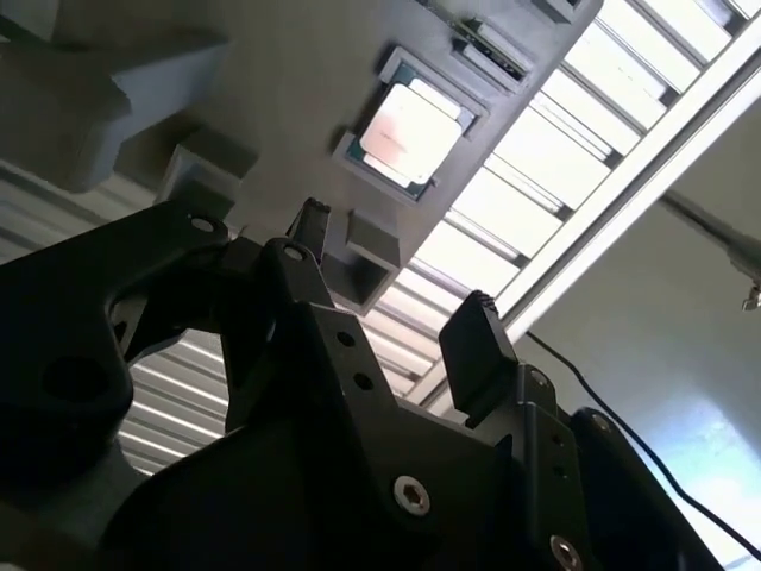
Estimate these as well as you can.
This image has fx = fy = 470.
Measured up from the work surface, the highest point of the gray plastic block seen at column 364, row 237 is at 0.042 m.
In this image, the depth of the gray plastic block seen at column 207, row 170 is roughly 0.259 m.
